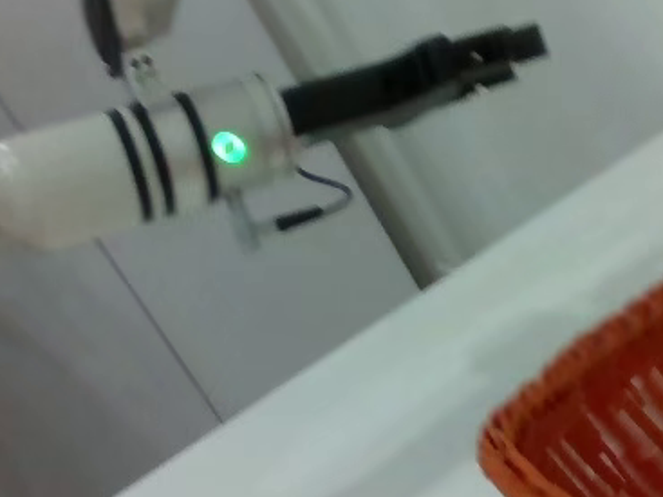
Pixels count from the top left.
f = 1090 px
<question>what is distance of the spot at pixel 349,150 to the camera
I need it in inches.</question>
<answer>The depth is 71.6 in.</answer>
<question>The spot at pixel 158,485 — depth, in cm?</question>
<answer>Close to 81.3 cm.</answer>
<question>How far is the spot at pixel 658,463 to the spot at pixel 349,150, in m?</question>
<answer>roughly 1.406 m</answer>
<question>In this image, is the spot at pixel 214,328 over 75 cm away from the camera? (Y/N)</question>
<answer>Y.</answer>
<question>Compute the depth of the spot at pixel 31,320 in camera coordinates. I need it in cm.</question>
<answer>176.9 cm, roughly.</answer>
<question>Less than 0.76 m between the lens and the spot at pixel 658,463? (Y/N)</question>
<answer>Y.</answer>
